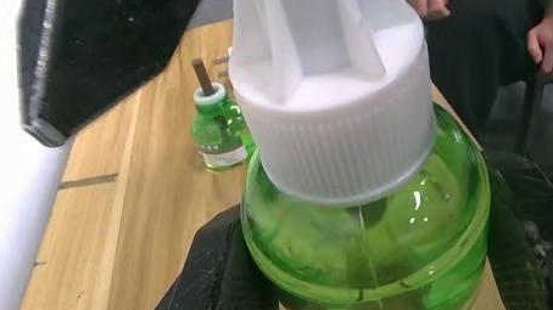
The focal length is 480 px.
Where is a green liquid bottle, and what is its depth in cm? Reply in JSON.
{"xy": [221, 133], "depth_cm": 31.9}
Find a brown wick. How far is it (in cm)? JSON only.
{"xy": [206, 86], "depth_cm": 31.4}
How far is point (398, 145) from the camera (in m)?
0.06
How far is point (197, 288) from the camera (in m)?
0.07
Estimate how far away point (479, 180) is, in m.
0.08
